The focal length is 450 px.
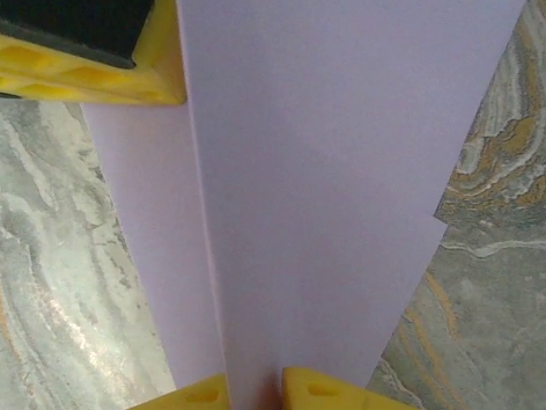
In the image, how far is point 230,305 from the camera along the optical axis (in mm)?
102

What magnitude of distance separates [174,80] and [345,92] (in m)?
0.040

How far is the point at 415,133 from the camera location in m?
0.104

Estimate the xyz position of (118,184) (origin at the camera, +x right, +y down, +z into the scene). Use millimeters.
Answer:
(-38, -5, 111)

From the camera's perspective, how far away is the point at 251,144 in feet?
0.344

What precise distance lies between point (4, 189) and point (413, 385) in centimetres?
11.1

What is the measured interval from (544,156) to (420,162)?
2.7 centimetres

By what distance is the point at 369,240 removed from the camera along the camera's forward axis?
0.103 meters

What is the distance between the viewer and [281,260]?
0.336 ft

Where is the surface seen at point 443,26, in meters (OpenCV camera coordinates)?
(0.039, -0.041, 0.105)

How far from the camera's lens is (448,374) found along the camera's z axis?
3.92 inches

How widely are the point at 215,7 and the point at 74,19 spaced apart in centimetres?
5.3

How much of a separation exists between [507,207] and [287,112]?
54 millimetres

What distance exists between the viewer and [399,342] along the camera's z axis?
0.101 m

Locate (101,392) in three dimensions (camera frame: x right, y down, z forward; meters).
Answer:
(-0.042, 0.045, 0.107)

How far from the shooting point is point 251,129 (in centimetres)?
10.5

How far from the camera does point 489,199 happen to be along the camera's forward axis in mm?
102

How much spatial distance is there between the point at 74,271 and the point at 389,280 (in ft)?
0.249
